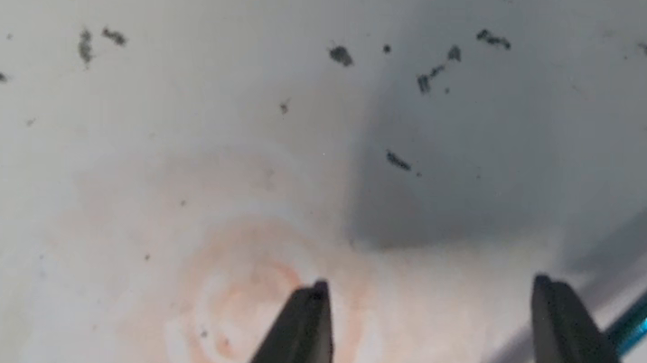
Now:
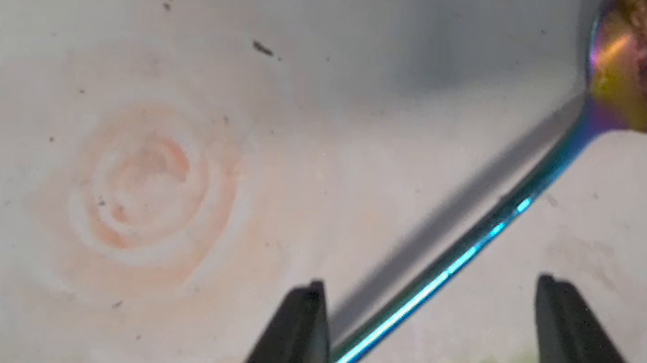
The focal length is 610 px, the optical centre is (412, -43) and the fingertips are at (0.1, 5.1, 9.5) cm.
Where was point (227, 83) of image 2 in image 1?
[353, 200]
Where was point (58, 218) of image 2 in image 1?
[153, 347]
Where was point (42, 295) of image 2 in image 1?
out of view
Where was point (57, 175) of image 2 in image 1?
[153, 299]
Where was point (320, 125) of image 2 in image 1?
[466, 256]
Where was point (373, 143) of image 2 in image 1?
[523, 272]
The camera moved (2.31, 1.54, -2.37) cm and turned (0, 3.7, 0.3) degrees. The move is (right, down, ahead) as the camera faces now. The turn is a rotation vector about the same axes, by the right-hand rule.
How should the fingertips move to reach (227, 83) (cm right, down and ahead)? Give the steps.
Same point in image 1: (353, 200)
Lens distortion: small
Corrected for the turn = (353, 200) rotated by (0, -3.7, -0.3) degrees = (314, 202)
Shift in y = 202 - 83 = 119 px
Pixels from centre = 202 - (-43) = 245 px
Depth = (focal length · move down - pixels from centre · move ahead) / shift = (610 · 1.54 - 245 · (-2.37)) / 119 = (939.4 - (-580.65)) / 119 = 1520.05 / 119 = 12.8 cm
Right of the camera = (x - centre x) · depth / focal length = (227 - 412) · 12.8 / 610 = -3.9 cm
Down from the camera = (y - centre y) · depth / focal length = (83 - (-43)) · 12.8 / 610 = 2.6 cm
From the fingertips = (right, down, depth) - fingertips = (-3.9, 2.6, 12.8) - (0.1, 5.1, 9.5) = (-4.0, -2.5, 3.3) cm
Would the fingertips close on that exact spot? no
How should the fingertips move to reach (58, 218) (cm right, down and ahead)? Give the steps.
Same point in image 1: (153, 347)
Lens distortion: small
Corrected for the turn = (153, 347) rotated by (0, -3.7, -0.3) degrees = (107, 360)
Shift in y = 360 - 218 = 142 px
Pixels from centre = 360 - (-43) = 403 px
Depth = (focal length · move down - pixels from centre · move ahead) / shift = (610 · 1.54 - 403 · (-2.37)) / 142 = (939.4 - (-955.11)) / 142 = 1894.51 / 142 = 13.3 cm
Right of the camera ≈ -7.8 cm
Down from the camera ≈ 5.3 cm
From the fingertips = (right, down, depth) - fingertips = (-7.8, 5.3, 13.3) - (0.1, 5.1, 9.5) = (-7.9, 0.2, 3.8) cm
Would the fingertips close on that exact spot? no
